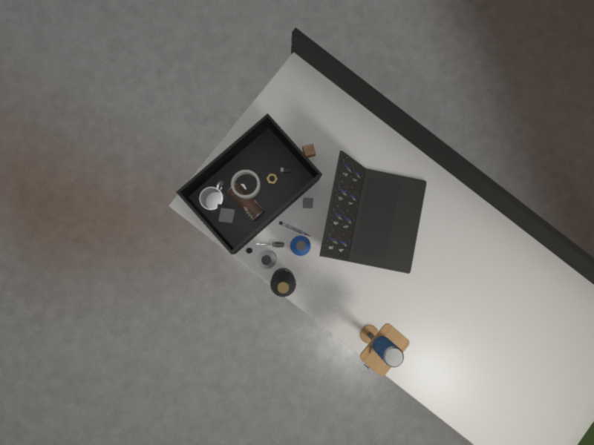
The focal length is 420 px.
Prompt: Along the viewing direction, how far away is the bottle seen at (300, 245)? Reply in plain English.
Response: The range from the camera to the bottle seen at (300, 245) is 1.28 metres.

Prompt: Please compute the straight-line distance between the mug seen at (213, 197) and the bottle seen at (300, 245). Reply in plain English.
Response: As the crow flies, the mug seen at (213, 197) to the bottle seen at (300, 245) is 0.36 metres.

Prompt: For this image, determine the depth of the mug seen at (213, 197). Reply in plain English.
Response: The mug seen at (213, 197) sits 1.41 metres from the camera.

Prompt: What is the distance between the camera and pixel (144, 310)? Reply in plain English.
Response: The distance between the lens and pixel (144, 310) is 2.26 metres.

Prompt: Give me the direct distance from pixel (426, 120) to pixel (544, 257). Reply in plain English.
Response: The real-world distance between pixel (426, 120) and pixel (544, 257) is approximately 1.17 metres.

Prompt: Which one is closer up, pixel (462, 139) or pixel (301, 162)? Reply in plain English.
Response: Between pixel (462, 139) and pixel (301, 162), the lens is nearest to pixel (301, 162).

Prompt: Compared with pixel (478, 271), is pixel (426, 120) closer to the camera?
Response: no

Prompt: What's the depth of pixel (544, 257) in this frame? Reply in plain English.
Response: As far as I can tell, pixel (544, 257) is 1.44 metres from the camera.

